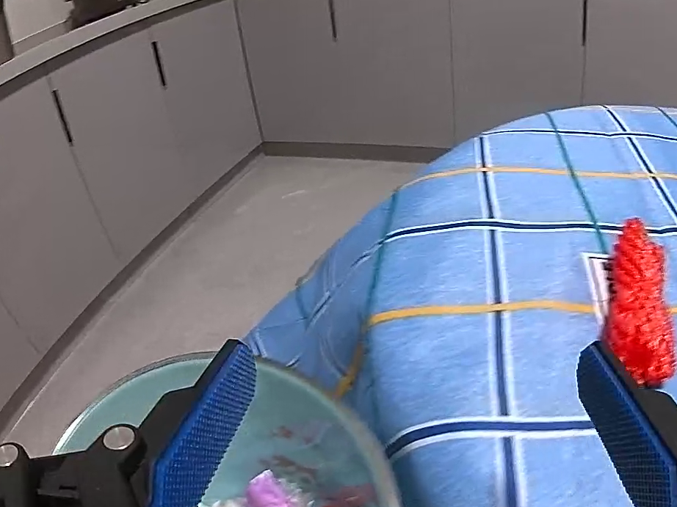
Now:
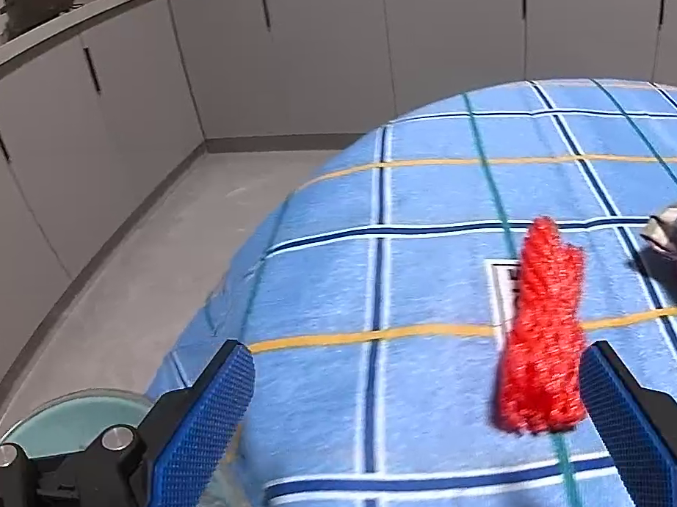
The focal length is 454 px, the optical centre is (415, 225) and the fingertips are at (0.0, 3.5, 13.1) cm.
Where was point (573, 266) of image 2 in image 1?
[657, 259]
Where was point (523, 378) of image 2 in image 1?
[628, 340]
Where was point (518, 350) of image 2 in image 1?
[623, 317]
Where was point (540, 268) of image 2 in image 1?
[634, 257]
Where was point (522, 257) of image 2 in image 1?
[615, 250]
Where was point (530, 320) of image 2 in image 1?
[631, 295]
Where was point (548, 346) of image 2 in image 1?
[648, 314]
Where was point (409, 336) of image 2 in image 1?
[527, 309]
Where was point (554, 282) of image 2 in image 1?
[646, 268]
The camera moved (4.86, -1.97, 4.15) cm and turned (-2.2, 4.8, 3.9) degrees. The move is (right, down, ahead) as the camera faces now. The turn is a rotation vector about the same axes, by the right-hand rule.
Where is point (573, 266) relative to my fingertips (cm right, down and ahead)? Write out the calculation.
Same point in image 1: (657, 259)
Lens distortion: large, but it mostly cancels out here
With the camera's turn undone = (657, 259) rotated by (2.2, -4.8, -3.9) degrees = (611, 226)
Shift in y = 226 - 266 = -40 px
Pixels from centre = 226 - 225 = 1 px
Depth = (focal length * move down - pixels from centre * move ahead) / shift = (454 * (-1.97) - 1 * 4.15) / (-40) = (-894.38 - 4.15) / (-40) = -898.53 / (-40) = 22.5 cm
Right of the camera ~ 8.2 cm
Down from the camera ~ 2.1 cm
Offset = (right, down, depth) - fingertips = (8.2, 2.1, 22.5) - (0.0, 3.5, 13.1) = (8.2, -1.4, 9.4) cm
Between the fingers? no
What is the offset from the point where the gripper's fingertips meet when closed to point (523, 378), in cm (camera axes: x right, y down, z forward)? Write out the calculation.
Same point in image 1: (628, 340)
Lens distortion: large, but it mostly cancels out here
With the camera's turn undone = (628, 340) rotated by (2.2, -4.8, -3.9) degrees = (588, 305)
Shift in y = 305 - 378 = -73 px
Pixels from centre = 305 - 225 = 80 px
Depth = (focal length * move down - pixels from centre * move ahead) / shift = (454 * (-1.97) - 80 * 4.15) / (-73) = (-894.38 - 332) / (-73) = -1226.38 / (-73) = 16.8 cm
Right of the camera ~ 4.3 cm
Down from the camera ~ 6.0 cm
Offset = (right, down, depth) - fingertips = (4.3, 6.0, 16.8) - (0.0, 3.5, 13.1) = (4.3, 2.5, 3.7) cm
Between the fingers? no
